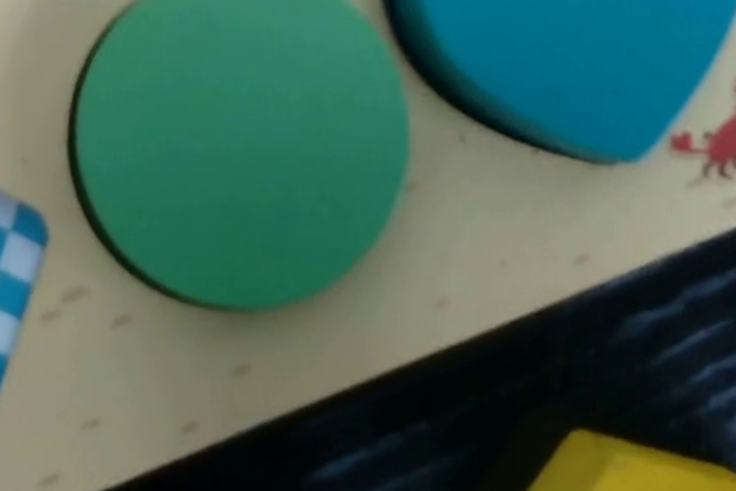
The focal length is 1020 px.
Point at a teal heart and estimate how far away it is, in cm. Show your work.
Position in the image: (577, 51)
Opposite edges: (409, 56), (714, 56)
Apparent span = 714 - 409 = 305 px
Actual span ≈ 3.1 cm
Distance = focal length · actual span / apparent span = 1020 · 3.1 / 305 = 10.4 cm
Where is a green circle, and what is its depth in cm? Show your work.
Position in the image: (241, 118)
Opposite edges: (73, 136), (407, 136)
Apparent span = 407 - 73 = 334 px
Actual span ≈ 3.3 cm
Distance = focal length · actual span / apparent span = 1020 · 3.3 / 334 = 10.1 cm
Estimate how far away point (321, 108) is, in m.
0.10
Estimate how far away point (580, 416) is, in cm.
12.6
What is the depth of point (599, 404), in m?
0.13
